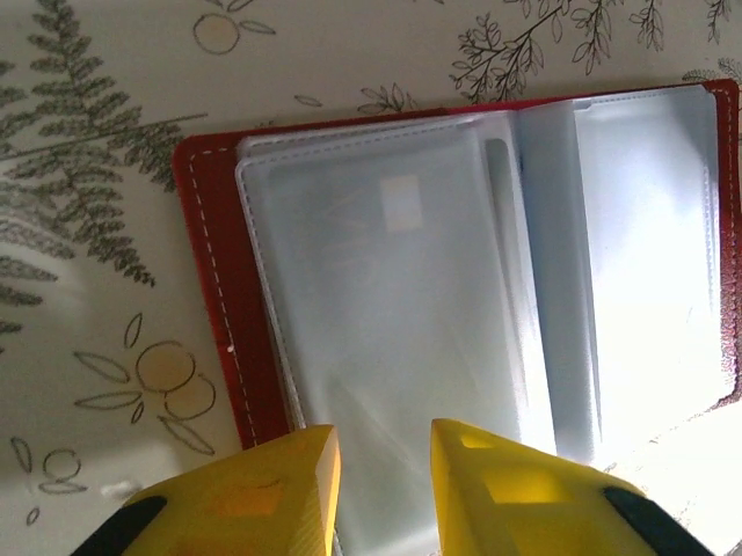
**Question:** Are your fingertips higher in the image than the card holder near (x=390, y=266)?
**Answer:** no

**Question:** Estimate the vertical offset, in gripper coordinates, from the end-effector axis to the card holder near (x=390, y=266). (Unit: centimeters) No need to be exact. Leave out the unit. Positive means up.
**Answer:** 3

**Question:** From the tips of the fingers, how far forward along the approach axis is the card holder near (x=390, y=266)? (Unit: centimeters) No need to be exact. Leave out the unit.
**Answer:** 2

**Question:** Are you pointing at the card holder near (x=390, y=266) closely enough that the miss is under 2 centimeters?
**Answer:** no

